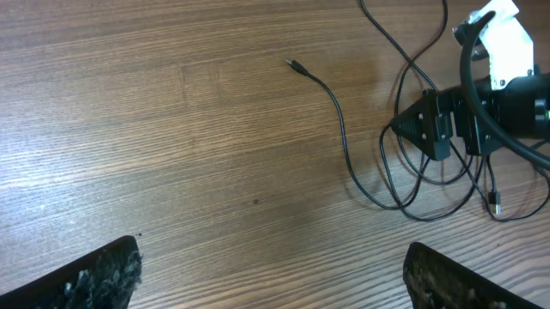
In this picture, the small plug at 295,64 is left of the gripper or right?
right

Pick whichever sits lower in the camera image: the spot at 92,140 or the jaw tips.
the jaw tips

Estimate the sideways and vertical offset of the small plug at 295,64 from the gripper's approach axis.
right by 2.3 centimeters; up by 2.4 centimeters

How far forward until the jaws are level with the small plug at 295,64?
~26.5 centimeters

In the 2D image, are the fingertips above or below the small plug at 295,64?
below

